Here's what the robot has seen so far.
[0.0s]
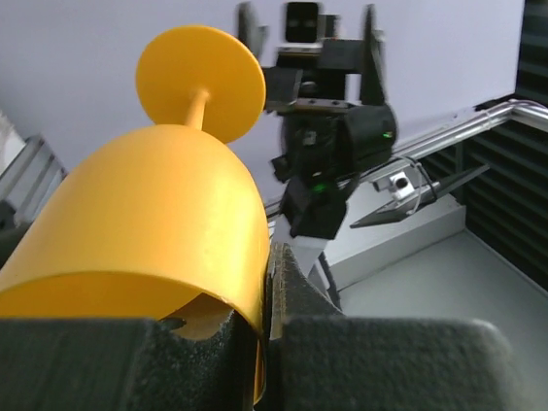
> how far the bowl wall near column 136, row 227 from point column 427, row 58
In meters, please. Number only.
0.76
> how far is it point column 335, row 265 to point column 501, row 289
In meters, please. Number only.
1.11
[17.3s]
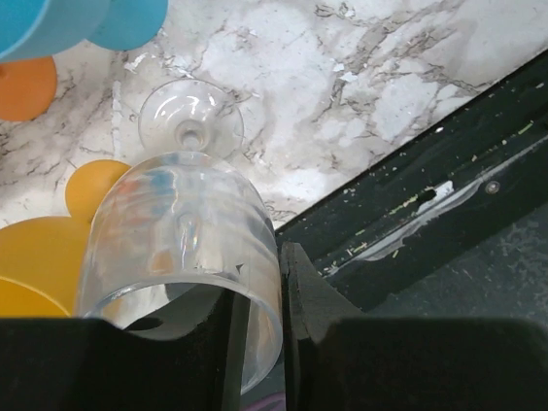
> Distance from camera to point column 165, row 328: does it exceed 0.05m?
Yes
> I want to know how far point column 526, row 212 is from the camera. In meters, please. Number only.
0.34
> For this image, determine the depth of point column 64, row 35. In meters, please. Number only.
0.15
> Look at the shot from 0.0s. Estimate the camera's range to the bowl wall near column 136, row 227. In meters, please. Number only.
0.09
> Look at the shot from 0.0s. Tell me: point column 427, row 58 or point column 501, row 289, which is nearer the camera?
point column 427, row 58
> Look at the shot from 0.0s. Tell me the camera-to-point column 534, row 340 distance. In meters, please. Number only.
2.16
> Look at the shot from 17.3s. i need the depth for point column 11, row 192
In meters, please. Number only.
0.32
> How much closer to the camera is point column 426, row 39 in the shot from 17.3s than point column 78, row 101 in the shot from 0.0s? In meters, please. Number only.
0.34
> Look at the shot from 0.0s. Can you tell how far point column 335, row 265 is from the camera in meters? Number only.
2.61
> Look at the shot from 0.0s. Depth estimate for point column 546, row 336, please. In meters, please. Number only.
2.17
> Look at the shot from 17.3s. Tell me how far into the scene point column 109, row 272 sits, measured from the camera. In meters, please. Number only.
0.10
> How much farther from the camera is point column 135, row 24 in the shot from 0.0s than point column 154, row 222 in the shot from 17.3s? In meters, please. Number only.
0.48
